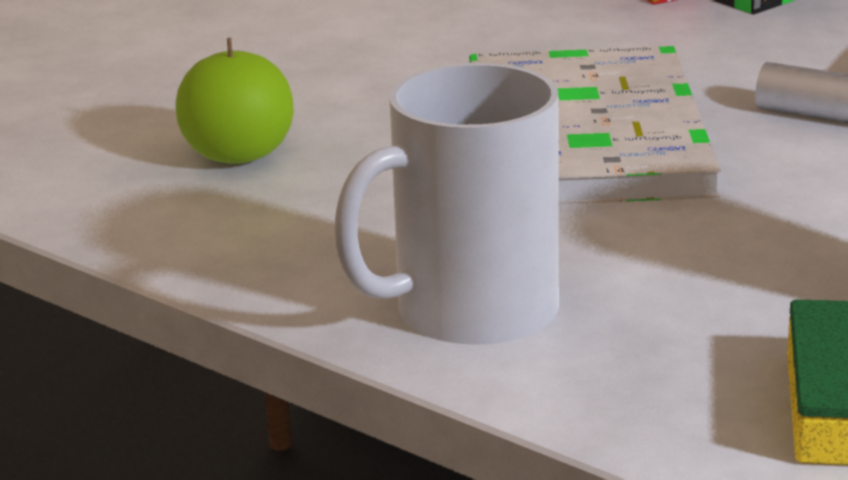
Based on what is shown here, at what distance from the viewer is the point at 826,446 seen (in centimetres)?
78.2

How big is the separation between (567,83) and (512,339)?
26.8cm

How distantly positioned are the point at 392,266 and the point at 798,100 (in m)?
0.273

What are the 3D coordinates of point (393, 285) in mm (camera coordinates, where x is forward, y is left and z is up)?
(878, 14, -20)

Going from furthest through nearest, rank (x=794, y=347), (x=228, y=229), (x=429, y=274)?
(x=228, y=229) → (x=429, y=274) → (x=794, y=347)

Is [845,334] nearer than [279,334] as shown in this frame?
Yes

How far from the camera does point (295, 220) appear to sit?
3.291 ft

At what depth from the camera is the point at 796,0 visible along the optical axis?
1.268 m

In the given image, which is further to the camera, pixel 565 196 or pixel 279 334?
pixel 565 196

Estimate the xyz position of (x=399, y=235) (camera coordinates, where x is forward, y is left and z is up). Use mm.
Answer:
(887, 11, 2)

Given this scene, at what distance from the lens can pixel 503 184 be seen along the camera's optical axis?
0.850m

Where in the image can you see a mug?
[466, 203]

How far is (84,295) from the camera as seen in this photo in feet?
3.186

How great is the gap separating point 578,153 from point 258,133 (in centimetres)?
16.8

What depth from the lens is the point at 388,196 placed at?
102.5 cm

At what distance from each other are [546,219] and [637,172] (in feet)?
0.473

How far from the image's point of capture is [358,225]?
996 millimetres

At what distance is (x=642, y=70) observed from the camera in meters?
1.128
